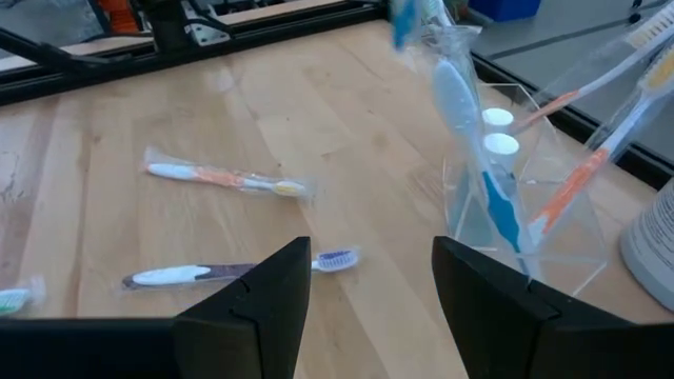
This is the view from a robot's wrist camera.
- range to point column 388, row 299 (millimeters): 247
- nearer item, point column 58, row 184 vs point column 59, row 131: point column 58, row 184
- point column 530, row 140 distance from viewpoint (millimeters): 364
- camera distance point column 550, row 121 minus point column 611, row 168 (millimeters): 56
- estimated depth of point column 84, row 142 (millimeters): 396
